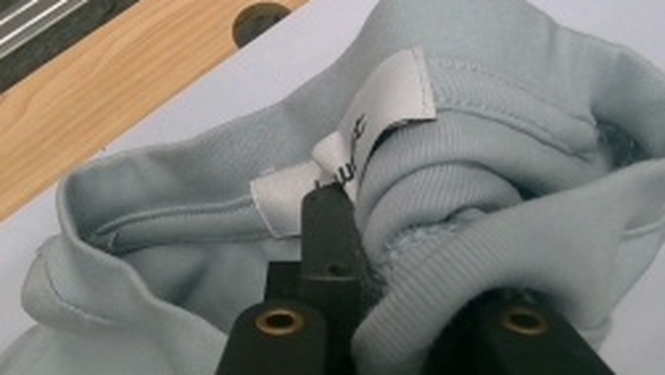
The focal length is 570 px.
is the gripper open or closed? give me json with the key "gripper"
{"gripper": "open"}
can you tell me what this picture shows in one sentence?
a close-up of a black gripper reaching into a crumpled light grey-blue garment with a white label, lying on a pale surface with a strip of wood behind it.
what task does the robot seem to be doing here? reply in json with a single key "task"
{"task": "handling a piece of clothing near its label"}
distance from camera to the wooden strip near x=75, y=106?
15.9 inches.
